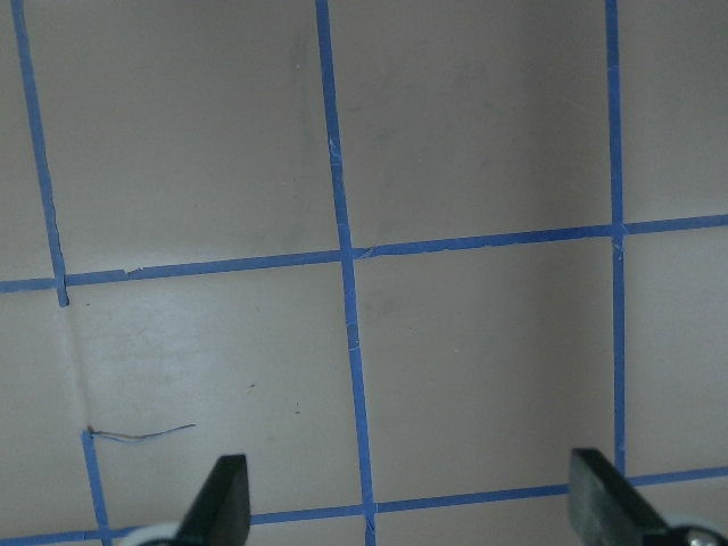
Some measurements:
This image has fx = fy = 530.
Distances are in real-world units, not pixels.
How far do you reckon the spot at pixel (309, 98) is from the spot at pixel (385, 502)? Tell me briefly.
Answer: Roughly 370 millimetres in a straight line.
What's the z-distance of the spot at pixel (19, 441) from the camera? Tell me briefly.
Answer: Close to 476 millimetres.
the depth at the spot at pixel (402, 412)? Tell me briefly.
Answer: Roughly 484 millimetres from the viewpoint.
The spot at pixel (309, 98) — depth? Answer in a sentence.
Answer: Its depth is about 439 millimetres.
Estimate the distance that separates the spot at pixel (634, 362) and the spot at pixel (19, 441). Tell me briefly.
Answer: Roughly 563 millimetres.
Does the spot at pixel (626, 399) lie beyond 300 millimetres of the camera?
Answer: yes
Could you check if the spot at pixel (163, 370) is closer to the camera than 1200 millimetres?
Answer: yes
